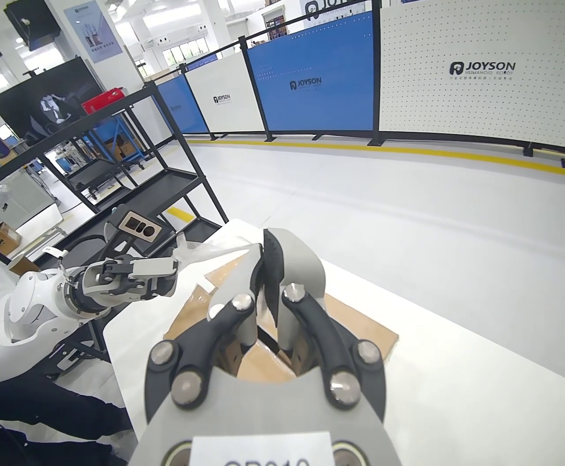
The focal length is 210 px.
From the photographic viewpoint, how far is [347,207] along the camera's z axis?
153.5cm

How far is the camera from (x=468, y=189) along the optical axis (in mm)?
1373

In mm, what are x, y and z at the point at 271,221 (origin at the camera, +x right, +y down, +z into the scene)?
(-40, -64, 1612)

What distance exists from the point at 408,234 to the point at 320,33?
1.92m

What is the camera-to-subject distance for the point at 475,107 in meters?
1.51

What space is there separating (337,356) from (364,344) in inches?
0.48

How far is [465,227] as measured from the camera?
117.8cm

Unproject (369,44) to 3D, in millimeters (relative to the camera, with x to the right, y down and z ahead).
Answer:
(776, -1543, 1653)

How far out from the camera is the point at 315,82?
209.5cm

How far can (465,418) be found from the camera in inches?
11.82

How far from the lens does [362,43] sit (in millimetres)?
1679

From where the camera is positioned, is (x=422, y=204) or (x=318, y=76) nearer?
(x=422, y=204)

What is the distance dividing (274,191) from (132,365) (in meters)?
1.58

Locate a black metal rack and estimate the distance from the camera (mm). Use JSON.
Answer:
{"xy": [132, 145], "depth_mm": 3052}

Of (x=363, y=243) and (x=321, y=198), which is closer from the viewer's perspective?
(x=363, y=243)

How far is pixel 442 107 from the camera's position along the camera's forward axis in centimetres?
164.5

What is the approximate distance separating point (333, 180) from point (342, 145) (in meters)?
0.68
